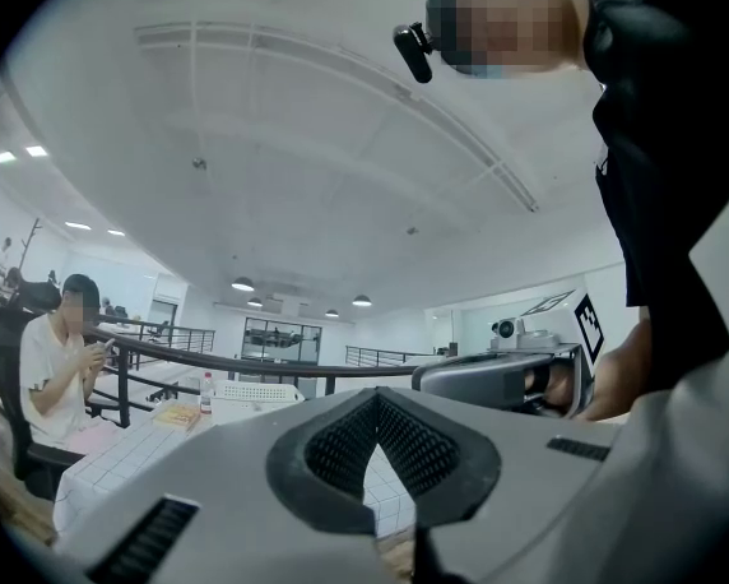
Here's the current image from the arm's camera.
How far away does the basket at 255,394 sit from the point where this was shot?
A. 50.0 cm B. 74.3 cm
B
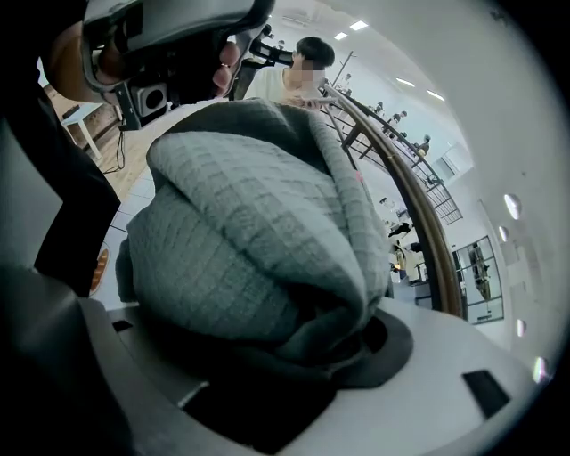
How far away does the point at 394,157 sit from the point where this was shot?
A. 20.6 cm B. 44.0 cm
B
